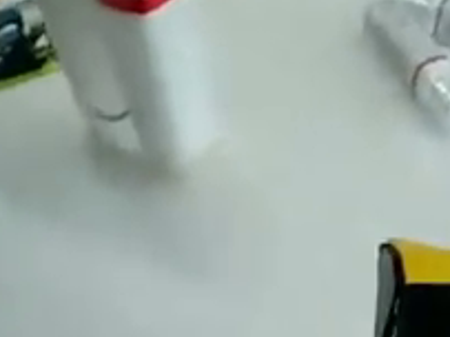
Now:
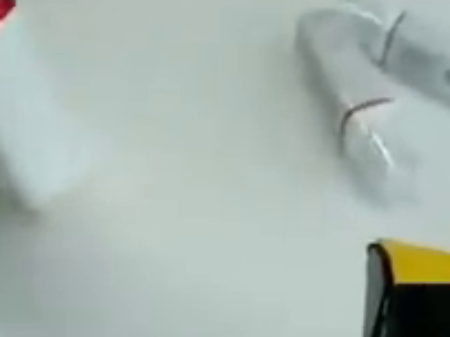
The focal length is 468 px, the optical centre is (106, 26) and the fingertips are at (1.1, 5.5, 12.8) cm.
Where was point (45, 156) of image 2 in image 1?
[192, 119]
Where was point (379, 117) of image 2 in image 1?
[441, 70]
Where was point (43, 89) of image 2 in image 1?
[197, 56]
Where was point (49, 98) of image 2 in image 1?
[199, 65]
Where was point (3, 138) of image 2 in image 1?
[168, 99]
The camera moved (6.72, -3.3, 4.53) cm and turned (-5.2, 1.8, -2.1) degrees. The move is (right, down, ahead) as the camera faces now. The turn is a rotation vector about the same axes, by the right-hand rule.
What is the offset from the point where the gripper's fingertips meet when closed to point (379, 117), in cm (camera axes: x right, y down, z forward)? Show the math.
Match in image 1: (441, 70)
Lens distortion: significant, but it mostly cancels in the depth
With the camera's turn undone = (441, 70) rotated by (5.2, -1.8, 2.1) degrees = (417, 39)
Disparity in y = 39 - 117 = -78 px
Pixels from centre = 39 - 26 = 13 px
Depth = (focal length * move down - pixels from centre * move ahead) / disparity = (468 * (-3.3) - 13 * 4.53) / (-78) = (-1544.4 - 58.89) / (-78) = -1603.29 / (-78) = 20.6 cm
Right of the camera: about 13.9 cm
Down from the camera: about 4.6 cm
From the fingertips = (right, down, depth) - fingertips = (13.9, 4.6, 20.6) - (1.1, 5.5, 12.8) = (12.8, -0.9, 7.8) cm
Between the fingers? no
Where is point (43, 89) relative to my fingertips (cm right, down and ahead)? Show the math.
Match in image 1: (197, 56)
Lens distortion: small
With the camera's turn undone = (197, 56) rotated by (5.2, -1.8, 2.1) degrees = (181, 16)
Disparity in x = 181 - 43 = 138 px
Pixels from centre = 181 - 106 = 75 px
Depth = (focal length * move right - pixels from centre * move ahead) / disparity = (468 * 6.72 - 75 * 4.53) / 138 = (3144.96 - 339.75) / 138 = 2805.21 / 138 = 20.3 cm
Right of the camera = (x - centre x) * depth / focal length = (43 - 106) * 20.3 / 468 = -2.7 cm
Down from the camera = (y - centre y) * depth / focal length = (89 - 26) * 20.3 / 468 = 2.7 cm
From the fingertips = (right, down, depth) - fingertips = (-2.7, 2.7, 20.3) - (1.1, 5.5, 12.8) = (-3.8, -2.8, 7.5) cm
Between the fingers? no
